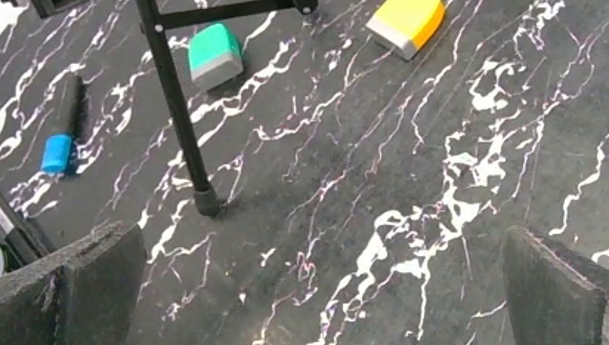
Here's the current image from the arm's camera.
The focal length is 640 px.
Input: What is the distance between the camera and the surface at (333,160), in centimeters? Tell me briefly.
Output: Estimated at 49.0 cm.
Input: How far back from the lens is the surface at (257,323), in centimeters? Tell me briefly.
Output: About 46.8 cm from the camera.
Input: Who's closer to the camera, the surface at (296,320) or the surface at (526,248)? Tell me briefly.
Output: That would be the surface at (526,248).
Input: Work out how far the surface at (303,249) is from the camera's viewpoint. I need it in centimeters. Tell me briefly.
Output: Its depth is about 47.3 cm.
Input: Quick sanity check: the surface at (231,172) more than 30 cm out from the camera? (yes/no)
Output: yes
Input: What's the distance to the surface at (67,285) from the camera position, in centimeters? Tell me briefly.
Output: I'd estimate 11.3 cm.
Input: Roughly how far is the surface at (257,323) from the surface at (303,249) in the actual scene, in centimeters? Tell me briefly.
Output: Roughly 6.2 cm.
